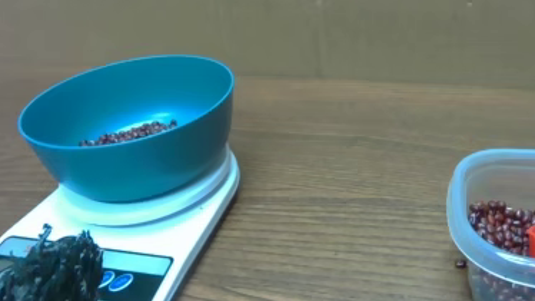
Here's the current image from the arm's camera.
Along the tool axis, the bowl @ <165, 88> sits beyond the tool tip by 34.9 cm.
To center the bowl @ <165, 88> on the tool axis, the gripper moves 16.7 cm left and 11.7 cm down.
